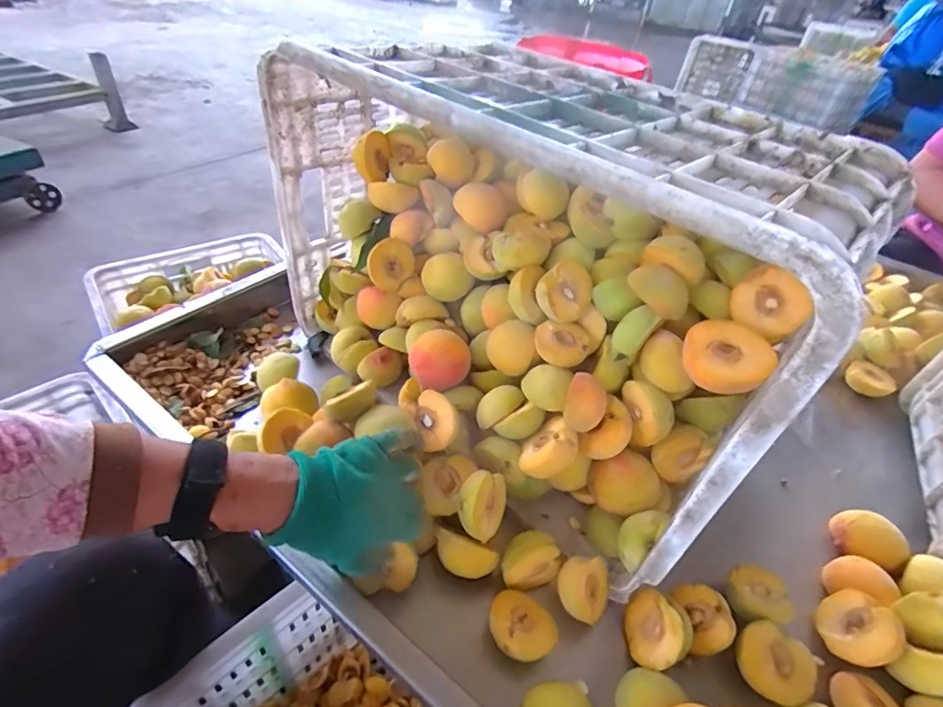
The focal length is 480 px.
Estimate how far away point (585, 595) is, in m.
0.410
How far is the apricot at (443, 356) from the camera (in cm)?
52.0
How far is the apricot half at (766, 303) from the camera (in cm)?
40.7
